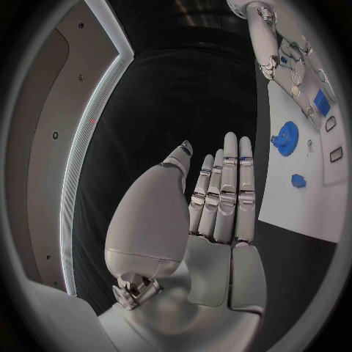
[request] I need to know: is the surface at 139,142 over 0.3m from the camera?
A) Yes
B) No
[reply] A
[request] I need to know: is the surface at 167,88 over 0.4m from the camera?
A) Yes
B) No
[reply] A
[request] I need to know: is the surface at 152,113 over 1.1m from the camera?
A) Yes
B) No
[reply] B
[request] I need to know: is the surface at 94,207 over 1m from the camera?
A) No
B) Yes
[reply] A
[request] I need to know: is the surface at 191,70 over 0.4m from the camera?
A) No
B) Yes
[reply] B
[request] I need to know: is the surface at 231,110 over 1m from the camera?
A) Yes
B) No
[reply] B
